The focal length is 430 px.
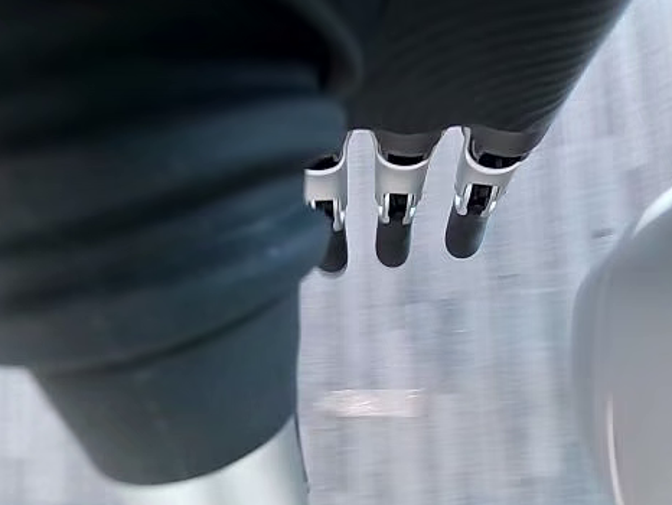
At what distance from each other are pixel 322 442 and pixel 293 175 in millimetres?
576

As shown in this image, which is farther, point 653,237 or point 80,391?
point 653,237

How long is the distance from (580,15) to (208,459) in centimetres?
8.0

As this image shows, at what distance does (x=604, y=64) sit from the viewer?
517 mm

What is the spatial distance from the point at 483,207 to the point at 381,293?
16.70 inches

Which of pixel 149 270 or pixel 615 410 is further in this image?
pixel 615 410

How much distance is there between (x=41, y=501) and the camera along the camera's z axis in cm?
84.2

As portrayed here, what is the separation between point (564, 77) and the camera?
0.081m

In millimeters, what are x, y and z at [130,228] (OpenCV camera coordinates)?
(-20, -2, 45)

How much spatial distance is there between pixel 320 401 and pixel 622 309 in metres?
0.507

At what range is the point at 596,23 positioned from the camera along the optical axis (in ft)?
0.222

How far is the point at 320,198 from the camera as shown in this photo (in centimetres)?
14.0

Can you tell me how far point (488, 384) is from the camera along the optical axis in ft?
1.608

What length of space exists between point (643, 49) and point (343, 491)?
64.0 cm

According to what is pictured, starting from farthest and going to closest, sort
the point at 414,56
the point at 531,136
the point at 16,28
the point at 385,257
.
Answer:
the point at 385,257 → the point at 531,136 → the point at 414,56 → the point at 16,28

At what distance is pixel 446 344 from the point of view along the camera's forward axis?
0.524m

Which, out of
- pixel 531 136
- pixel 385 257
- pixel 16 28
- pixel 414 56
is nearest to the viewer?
pixel 16 28

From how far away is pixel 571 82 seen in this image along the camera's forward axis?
8.5cm

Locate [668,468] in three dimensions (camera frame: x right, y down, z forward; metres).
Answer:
(0.119, 0.077, 0.140)

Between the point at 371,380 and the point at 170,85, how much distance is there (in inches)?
21.54

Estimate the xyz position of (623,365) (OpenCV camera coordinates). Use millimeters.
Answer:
(82, 32, 116)

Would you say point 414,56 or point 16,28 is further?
point 414,56

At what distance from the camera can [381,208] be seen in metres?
0.175
